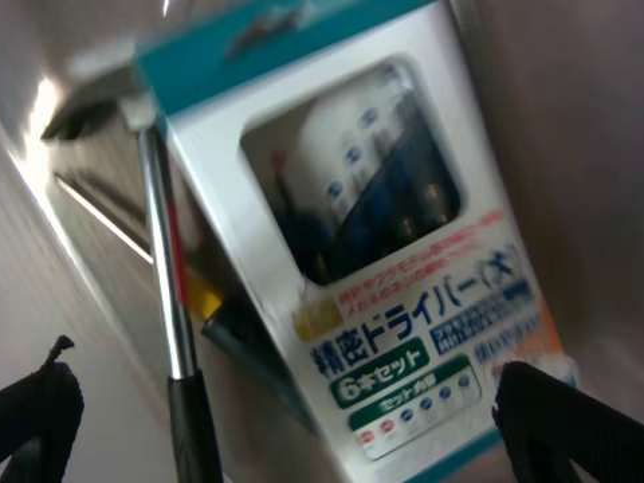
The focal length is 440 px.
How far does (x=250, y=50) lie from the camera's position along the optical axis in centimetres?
10.7

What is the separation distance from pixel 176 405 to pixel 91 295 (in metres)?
0.06

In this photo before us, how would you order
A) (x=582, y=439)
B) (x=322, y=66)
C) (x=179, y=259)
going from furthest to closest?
1. (x=179, y=259)
2. (x=322, y=66)
3. (x=582, y=439)

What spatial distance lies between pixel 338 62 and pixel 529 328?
0.300 feet

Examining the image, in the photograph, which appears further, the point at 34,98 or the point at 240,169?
the point at 34,98

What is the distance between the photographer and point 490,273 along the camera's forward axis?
12.5 centimetres

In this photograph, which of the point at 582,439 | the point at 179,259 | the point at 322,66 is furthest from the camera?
the point at 179,259

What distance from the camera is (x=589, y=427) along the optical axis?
7.4 cm

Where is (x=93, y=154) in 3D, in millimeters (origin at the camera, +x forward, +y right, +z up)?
(151, -83, 31)

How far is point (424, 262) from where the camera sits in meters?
0.12

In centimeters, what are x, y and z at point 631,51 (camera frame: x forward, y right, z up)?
(14.0, 9.4, 5.8)

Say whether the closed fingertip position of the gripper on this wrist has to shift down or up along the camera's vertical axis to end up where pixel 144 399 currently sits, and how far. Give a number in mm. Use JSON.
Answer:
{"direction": "down", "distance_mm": 32}

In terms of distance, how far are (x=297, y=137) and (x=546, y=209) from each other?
9.2 cm

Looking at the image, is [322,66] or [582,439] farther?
[322,66]

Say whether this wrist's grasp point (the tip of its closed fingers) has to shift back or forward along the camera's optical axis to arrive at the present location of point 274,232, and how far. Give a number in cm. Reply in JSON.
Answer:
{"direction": "forward", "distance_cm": 2.1}

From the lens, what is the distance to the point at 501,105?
0.14 m

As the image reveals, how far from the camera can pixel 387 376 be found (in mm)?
122

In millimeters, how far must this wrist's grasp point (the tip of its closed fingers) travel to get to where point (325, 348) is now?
26

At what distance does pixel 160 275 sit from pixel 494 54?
0.420 ft

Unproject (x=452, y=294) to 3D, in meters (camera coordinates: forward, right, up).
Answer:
(0.124, 0.036, -0.015)

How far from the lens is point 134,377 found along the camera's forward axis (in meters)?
0.17

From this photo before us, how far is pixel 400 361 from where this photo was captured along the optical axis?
0.12 m

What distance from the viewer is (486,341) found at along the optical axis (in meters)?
0.13

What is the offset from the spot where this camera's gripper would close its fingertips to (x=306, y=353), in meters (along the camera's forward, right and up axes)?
(0.023, 0.004, 0.004)

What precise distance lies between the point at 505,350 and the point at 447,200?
47 millimetres

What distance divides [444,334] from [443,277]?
16mm

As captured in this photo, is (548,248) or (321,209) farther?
(548,248)
